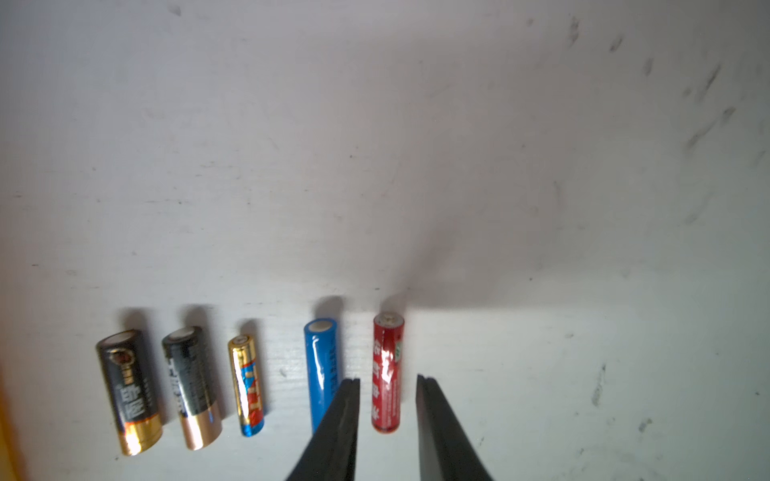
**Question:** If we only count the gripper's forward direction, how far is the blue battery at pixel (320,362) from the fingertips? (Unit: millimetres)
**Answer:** 14

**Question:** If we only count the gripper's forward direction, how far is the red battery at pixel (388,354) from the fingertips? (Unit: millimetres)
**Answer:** 16

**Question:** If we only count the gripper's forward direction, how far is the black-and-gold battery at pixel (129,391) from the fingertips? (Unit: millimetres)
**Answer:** 10

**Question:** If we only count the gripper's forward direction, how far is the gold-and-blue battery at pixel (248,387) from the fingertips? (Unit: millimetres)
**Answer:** 14

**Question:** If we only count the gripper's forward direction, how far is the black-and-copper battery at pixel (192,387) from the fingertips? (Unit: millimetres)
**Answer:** 11

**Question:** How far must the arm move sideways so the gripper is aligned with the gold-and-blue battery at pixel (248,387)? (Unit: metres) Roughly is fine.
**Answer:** left by 0.06

